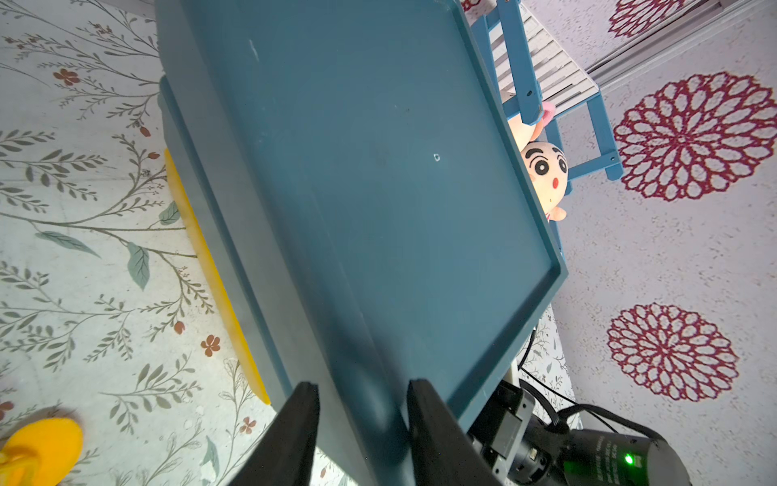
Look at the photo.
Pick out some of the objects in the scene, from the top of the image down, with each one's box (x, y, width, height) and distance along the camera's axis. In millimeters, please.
1. blue white toy chair: [471, 0, 153, 195]; 315 mm
2. yellow object: [508, 114, 28, 37]; 367 mm
3. cartoon character plush toy: [521, 142, 47, 79]; 419 mm

